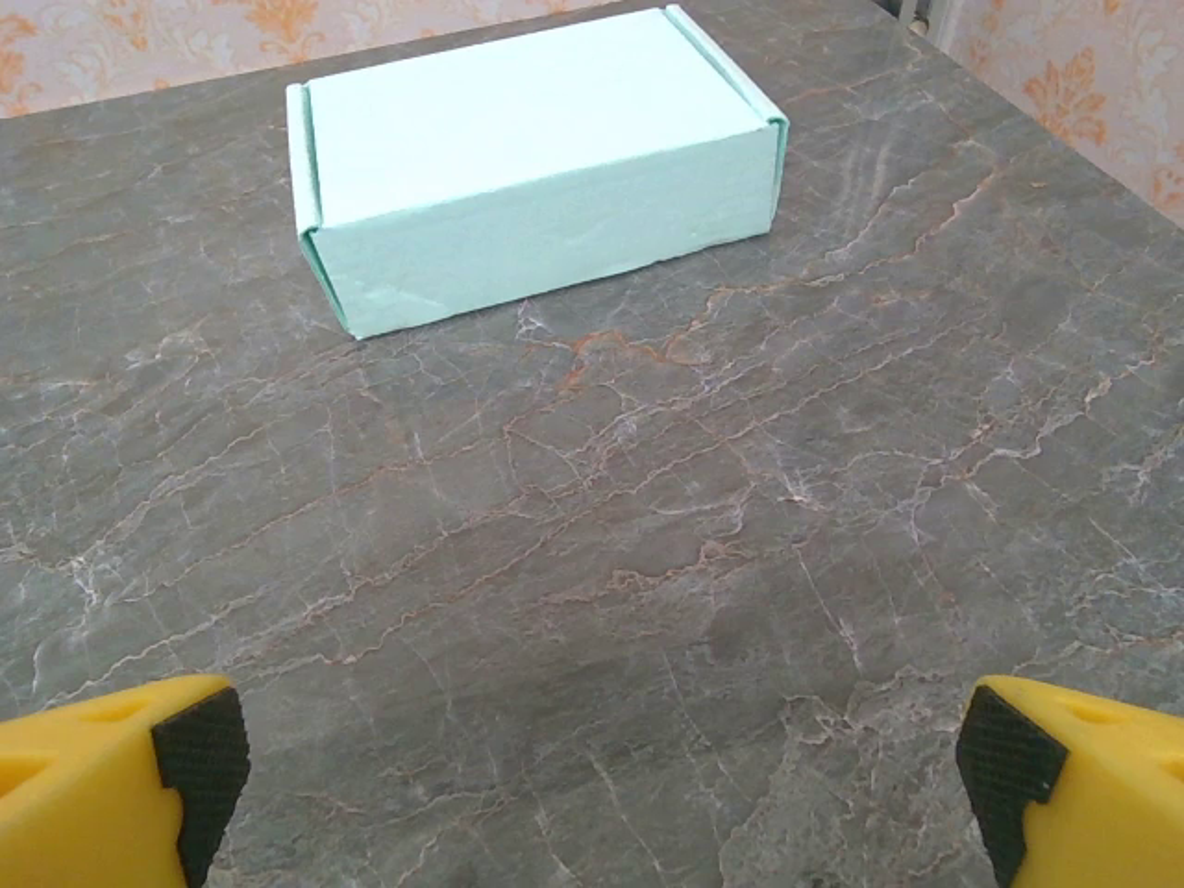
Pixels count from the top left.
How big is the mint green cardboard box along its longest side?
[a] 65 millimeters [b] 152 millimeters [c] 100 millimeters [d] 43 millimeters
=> b
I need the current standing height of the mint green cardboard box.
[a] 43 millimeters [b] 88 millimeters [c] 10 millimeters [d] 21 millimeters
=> a
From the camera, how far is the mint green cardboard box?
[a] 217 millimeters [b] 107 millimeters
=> a
